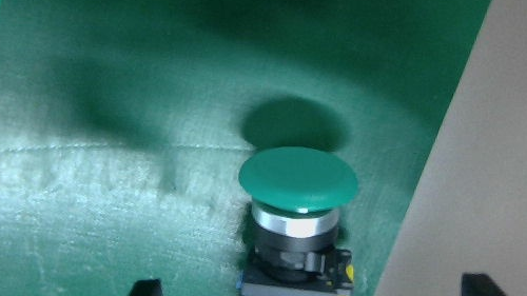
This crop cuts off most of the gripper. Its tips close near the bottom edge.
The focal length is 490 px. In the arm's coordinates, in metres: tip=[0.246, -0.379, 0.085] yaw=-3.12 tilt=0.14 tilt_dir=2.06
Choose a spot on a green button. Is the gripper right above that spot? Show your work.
Green button: pixel (296, 179)
Spot straight below the gripper: (307, 286)
Error right in the image: about -0.003 m
Error up in the image: about 0.036 m
Image right, in the arm's axes = (cos(yaw), sin(yaw)) = (cos(-3.12), sin(-3.12)) = (-1.000, -0.022)
Image up, in the arm's axes = (-sin(yaw), cos(yaw)) = (0.022, -1.000)
Move = error right * image right + error up * image up = -0.003 * (-1.000, -0.022) + 0.036 * (0.022, -1.000) = (0.004, -0.036) m
Goal = tip + move = (0.246, -0.379) + (0.004, -0.036) = (0.250, -0.415) m
Distance to move = sqrt(0.004^2 + (-0.036)^2) = 0.036 m
Lined up (within 0.02 m)? 0.036 >= 0.02, so no
